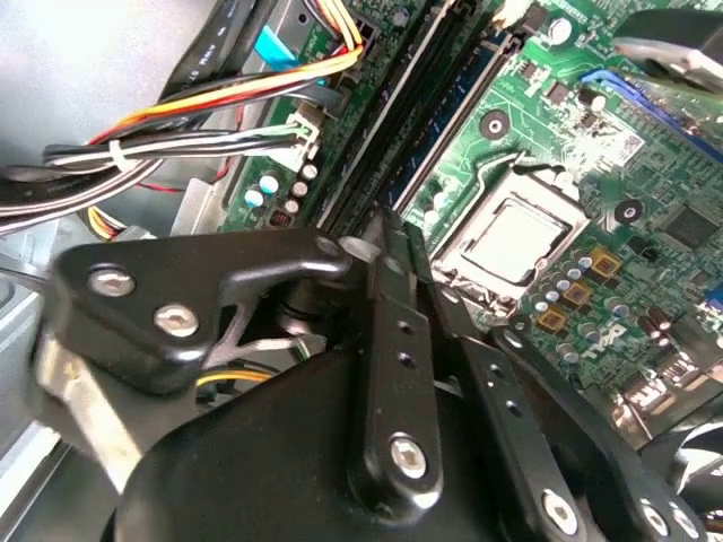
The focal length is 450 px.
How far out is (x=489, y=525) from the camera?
68mm

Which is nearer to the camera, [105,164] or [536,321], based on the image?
[105,164]

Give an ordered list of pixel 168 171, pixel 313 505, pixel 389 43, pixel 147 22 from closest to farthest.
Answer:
pixel 313 505 < pixel 389 43 < pixel 147 22 < pixel 168 171

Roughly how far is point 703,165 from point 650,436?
147 millimetres

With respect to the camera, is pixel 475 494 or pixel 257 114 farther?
pixel 257 114

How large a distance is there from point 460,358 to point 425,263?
0.159 feet

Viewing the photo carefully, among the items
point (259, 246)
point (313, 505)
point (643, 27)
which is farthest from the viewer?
point (643, 27)

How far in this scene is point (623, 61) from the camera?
0.164 m

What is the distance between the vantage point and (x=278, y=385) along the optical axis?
7.8cm

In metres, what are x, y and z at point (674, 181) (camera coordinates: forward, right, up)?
(0.188, 0.134, 0.037)

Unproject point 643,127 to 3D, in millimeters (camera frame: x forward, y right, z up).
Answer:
(177, 113, 56)

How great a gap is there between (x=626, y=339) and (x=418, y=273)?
0.162 metres

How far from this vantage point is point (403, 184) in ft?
0.588

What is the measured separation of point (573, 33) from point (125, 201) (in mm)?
205

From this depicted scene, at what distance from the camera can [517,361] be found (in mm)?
111

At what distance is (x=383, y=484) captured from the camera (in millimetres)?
61

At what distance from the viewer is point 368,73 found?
0.166m

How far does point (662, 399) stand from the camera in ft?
0.799

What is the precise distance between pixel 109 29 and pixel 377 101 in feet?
0.376

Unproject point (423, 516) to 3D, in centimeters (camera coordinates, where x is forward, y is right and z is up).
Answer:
(6.4, 0.9, -3.6)

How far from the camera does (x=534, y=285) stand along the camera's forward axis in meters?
0.214

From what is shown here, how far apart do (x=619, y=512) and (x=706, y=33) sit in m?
0.108
